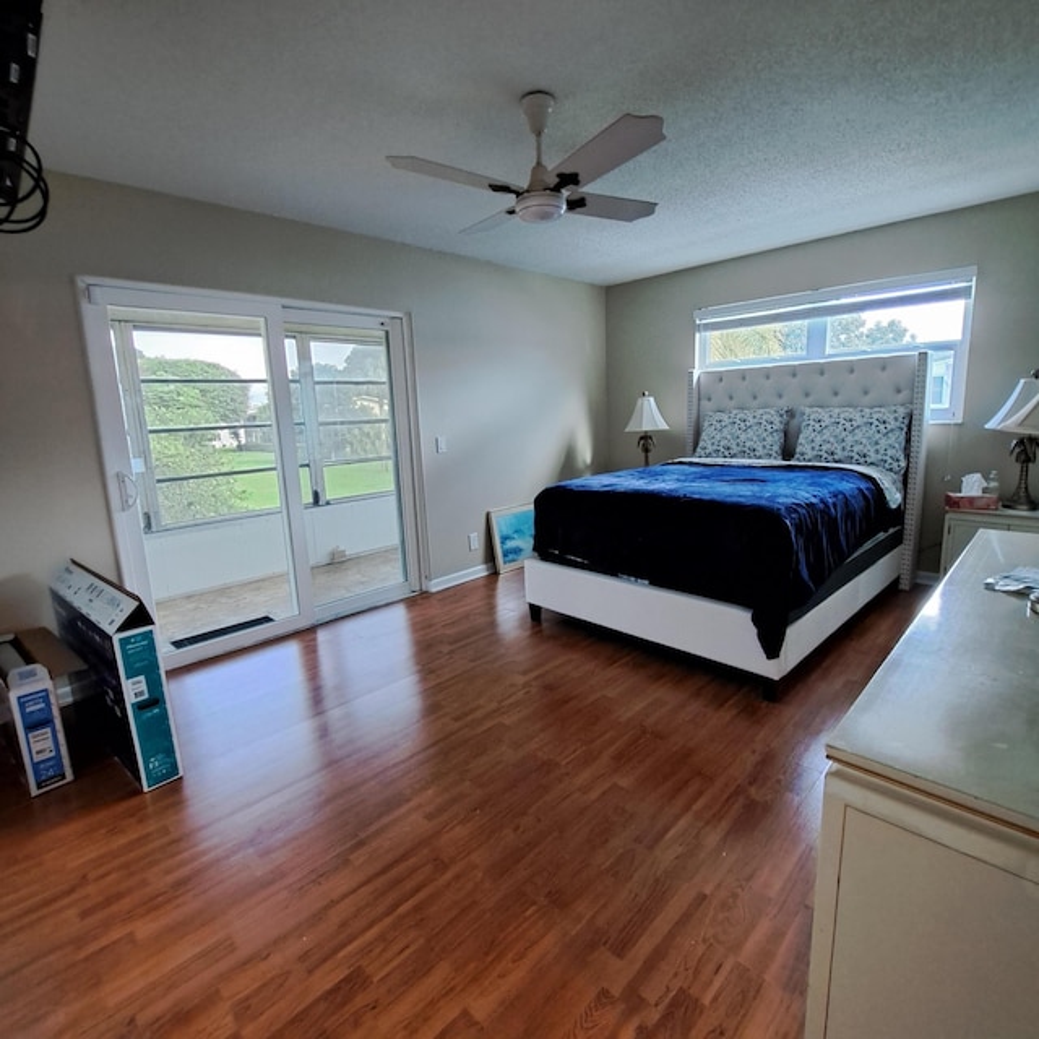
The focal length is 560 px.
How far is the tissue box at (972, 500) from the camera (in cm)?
322.9
